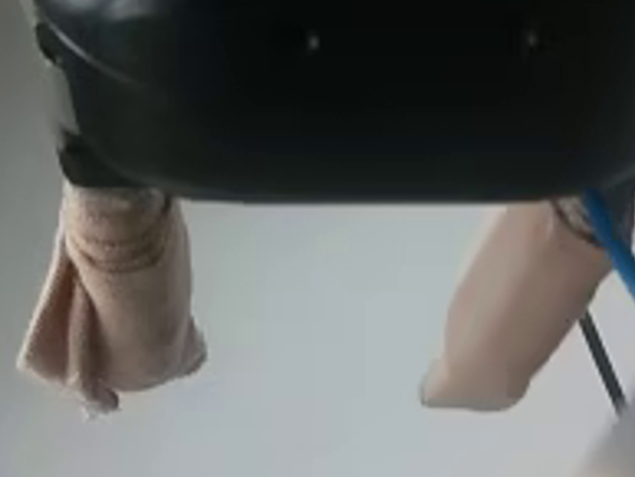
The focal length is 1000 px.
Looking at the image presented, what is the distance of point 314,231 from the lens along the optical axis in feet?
4.223

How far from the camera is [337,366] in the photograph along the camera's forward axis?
3.840 feet

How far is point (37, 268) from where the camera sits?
4.729 feet

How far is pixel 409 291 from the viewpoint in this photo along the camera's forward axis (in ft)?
3.928

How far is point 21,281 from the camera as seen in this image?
4.724 ft

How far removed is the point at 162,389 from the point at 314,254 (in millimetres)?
256

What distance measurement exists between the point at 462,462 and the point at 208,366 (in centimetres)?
34.2

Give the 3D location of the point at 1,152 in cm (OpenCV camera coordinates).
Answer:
(-51.8, -14.1, 163.0)

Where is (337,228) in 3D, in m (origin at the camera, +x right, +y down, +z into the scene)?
(0.025, -0.012, 1.278)

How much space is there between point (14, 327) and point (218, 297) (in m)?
0.326

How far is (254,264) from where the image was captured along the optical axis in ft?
4.235

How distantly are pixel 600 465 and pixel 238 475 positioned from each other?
0.902m

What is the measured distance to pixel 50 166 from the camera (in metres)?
1.558

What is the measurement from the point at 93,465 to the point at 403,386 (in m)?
0.400

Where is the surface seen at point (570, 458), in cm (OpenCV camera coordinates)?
(26.3, 22.9, 104.2)

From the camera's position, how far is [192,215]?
1.380 metres

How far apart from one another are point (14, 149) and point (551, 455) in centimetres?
100.4

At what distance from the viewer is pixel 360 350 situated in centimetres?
117.2
